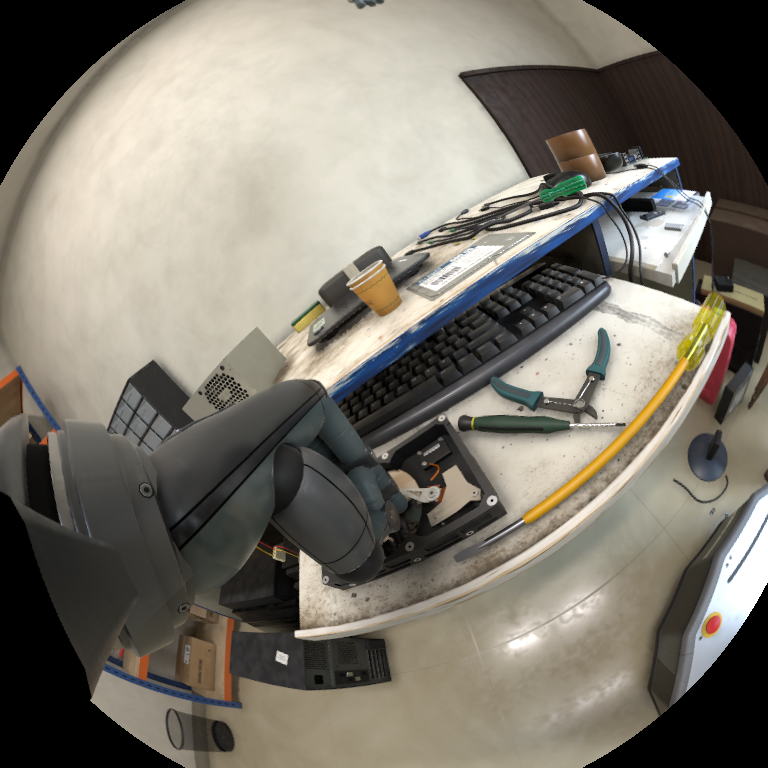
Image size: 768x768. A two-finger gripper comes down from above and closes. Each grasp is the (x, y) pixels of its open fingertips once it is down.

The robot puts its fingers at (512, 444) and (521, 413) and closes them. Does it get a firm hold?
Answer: Yes

